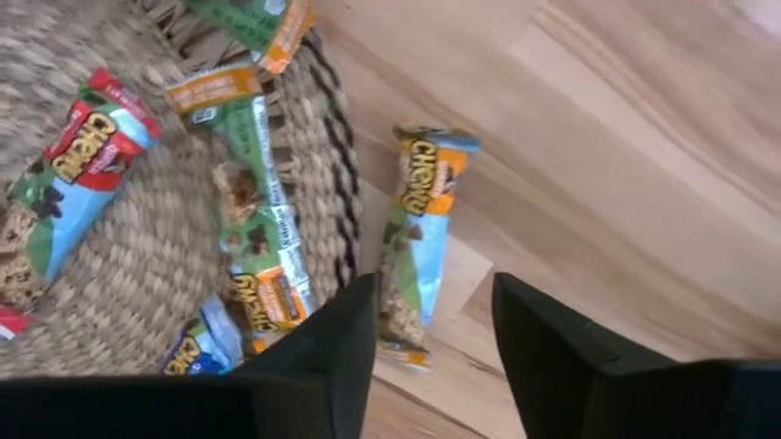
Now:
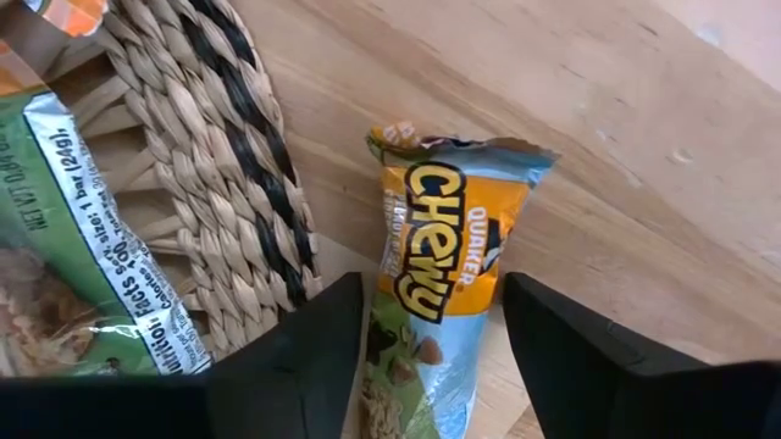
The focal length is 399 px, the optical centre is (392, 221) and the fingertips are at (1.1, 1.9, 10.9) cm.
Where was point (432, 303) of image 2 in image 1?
[419, 206]
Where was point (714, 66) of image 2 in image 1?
[564, 104]
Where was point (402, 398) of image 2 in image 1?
[400, 260]
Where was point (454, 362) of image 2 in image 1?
[429, 239]
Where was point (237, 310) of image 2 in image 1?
[316, 216]
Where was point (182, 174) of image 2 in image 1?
[299, 141]
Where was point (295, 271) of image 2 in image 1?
[348, 197]
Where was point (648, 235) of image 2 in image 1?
[539, 193]
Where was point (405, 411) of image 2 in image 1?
[402, 268]
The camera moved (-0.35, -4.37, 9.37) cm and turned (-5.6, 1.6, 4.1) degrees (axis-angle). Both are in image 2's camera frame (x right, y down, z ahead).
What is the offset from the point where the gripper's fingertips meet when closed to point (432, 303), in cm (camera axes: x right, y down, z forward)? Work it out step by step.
Same point in image 1: (419, 206)
Lens distortion: small
With the camera's turn undone = (419, 206) rotated by (5.6, -1.6, -4.1) degrees = (405, 165)
Parallax in y = 165 − 303 = -138 px
Pixels from centre = 165 − 221 = -56 px
Depth = (focal length × move down − pixels from centre × move ahead) / parallax = (399 × (-4.37) − (-56) × 9.37) / (-138) = (-1743.63 − (-524.72)) / (-138) = -1218.91 / (-138) = 8.8 cm
Right of the camera = (x − centre x) × depth / focal length = (432 − 392) × 8.8 / 399 = 0.9 cm
Down from the camera = (y − centre y) × depth / focal length = (303 − 221) × 8.8 / 399 = 1.8 cm
Offset = (right, down, depth) − fingertips = (0.9, 1.8, 8.8) − (1.1, 1.9, 10.9) = (-0.2, -0.1, -2.1) cm
Between the fingers? yes
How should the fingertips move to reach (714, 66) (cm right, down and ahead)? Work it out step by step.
Same point in image 1: (564, 104)
Lens distortion: small
With the camera's turn undone = (564, 104) rotated by (5.6, -1.6, -4.1) degrees = (546, 50)
Parallax in x = 546 − 714 = -168 px
Pixels from centre = 546 − 392 = 154 px
Depth = (focal length × move right − pixels from centre × move ahead) / parallax = (399 × (-0.35) − 154 × 9.37) / (-168) = (-139.65 − 1442.98) / (-168) = -1582.63 / (-168) = 9.4 cm
Right of the camera = (x − centre x) × depth / focal length = (714 − 392) × 9.4 / 399 = 7.6 cm
Down from the camera = (y − centre y) × depth / focal length = (66 − 221) × 9.4 / 399 = -3.7 cm
Offset = (right, down, depth) − fingertips = (7.6, -3.7, 9.4) − (1.1, 1.9, 10.9) = (6.5, -5.6, -1.5) cm
Between the fingers? no
